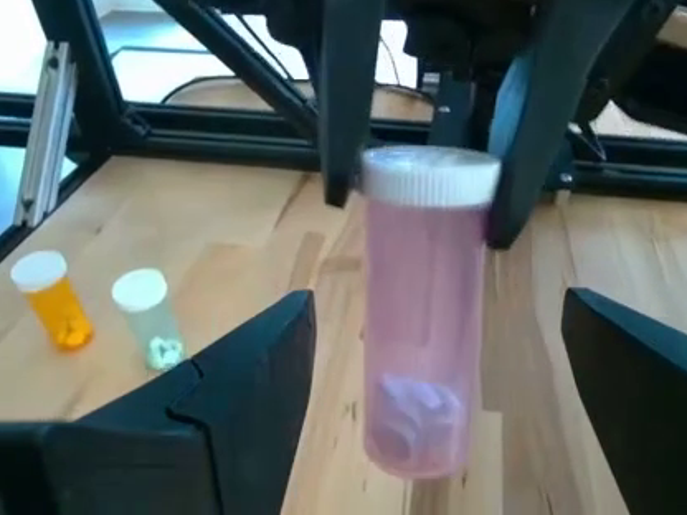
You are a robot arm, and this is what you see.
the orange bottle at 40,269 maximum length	2.5 inches.
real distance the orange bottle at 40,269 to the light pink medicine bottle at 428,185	11.4 inches.
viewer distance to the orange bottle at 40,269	11.7 inches.
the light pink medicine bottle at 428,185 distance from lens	3.9 inches.
